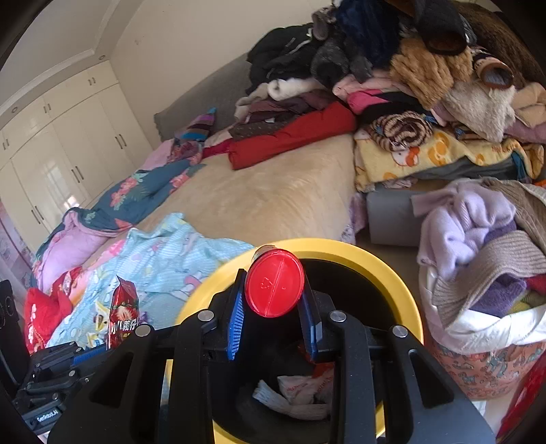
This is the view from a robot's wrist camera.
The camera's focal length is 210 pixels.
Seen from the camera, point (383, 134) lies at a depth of 532 millimetres.
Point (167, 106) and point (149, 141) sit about 886 millimetres from each other.
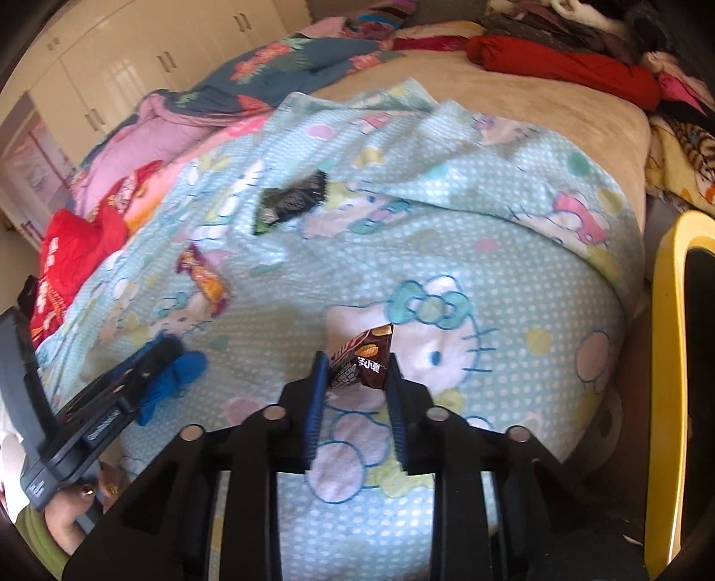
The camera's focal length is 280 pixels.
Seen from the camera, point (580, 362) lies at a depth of 110 millimetres.
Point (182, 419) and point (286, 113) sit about 478 millimetres from each other.
